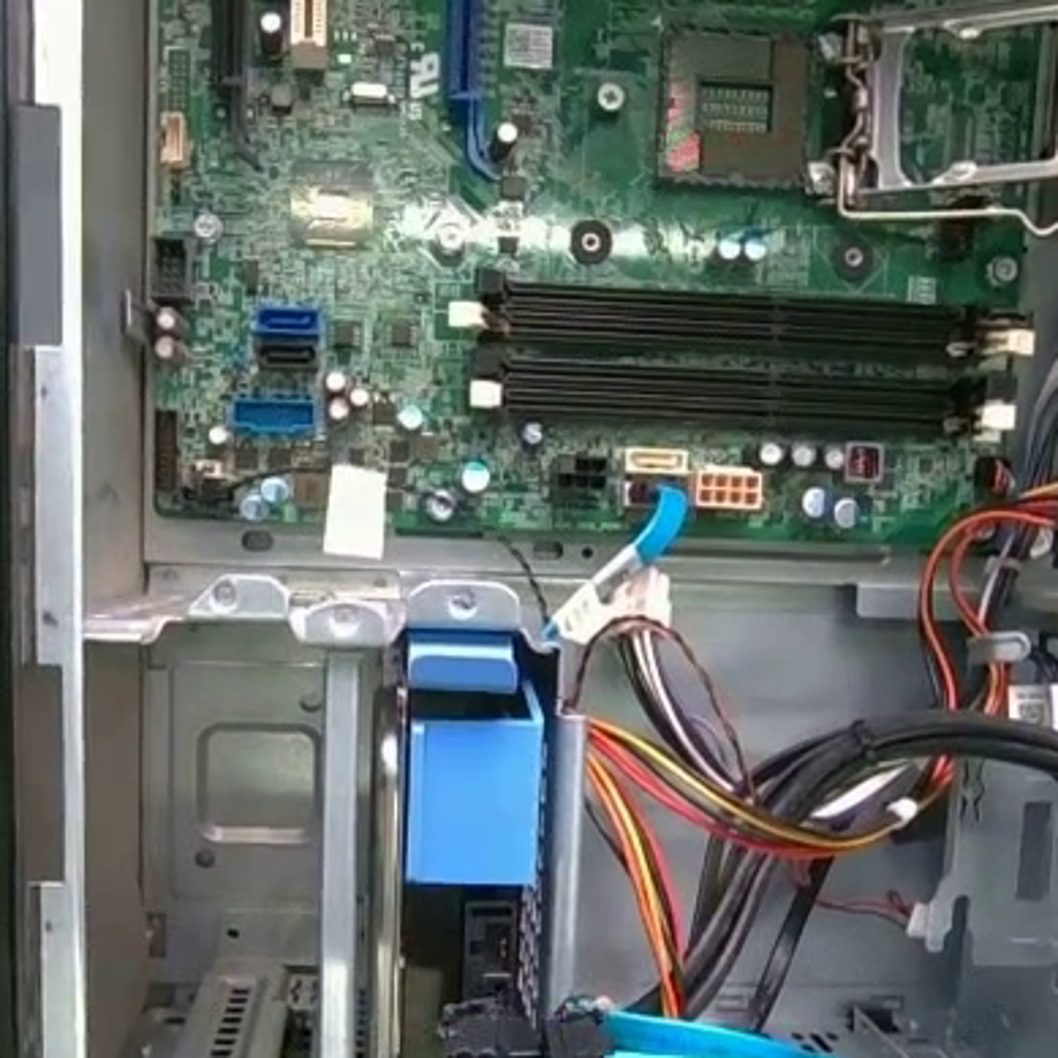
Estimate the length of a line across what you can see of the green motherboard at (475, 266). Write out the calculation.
True span ≈ 24.9 cm
Edge pixels: (151, 261), (1021, 275)
Span in the image = √((1021 − 151)² + (275 − 261)²) = 870 px
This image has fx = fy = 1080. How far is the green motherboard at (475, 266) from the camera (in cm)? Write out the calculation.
Distance from the camera = focal length × true span / span in the image = 1080 × 24.9 / 870 = 30.9 cm
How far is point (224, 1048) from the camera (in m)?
0.278
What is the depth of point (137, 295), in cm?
29.3
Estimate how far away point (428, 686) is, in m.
0.167
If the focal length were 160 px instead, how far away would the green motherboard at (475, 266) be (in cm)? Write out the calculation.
Distance from the camera = focal length × true span / span in the image = 160 × 24.9 / 870 = 4.6 cm
